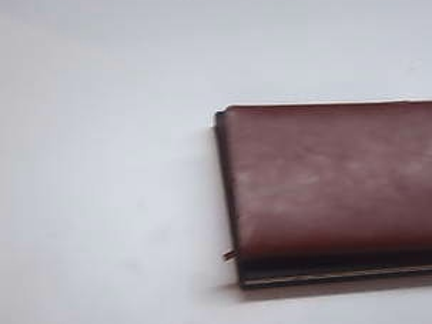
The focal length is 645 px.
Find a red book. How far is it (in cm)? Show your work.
Position in the image: (354, 180)
Endpoints: (352, 104), (366, 279)
Size in the image = √((366 - 352)² + (279 - 104)²) = 176 px
Actual size ≈ 16.5 cm
Distance = focal length · actual size / size in the image = 645 · 16.5 / 176 = 60.5 cm
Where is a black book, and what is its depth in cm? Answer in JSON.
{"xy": [372, 271], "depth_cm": 56.1}
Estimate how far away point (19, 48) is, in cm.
66.7
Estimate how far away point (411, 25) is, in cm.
72.3
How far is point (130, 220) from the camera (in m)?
0.587
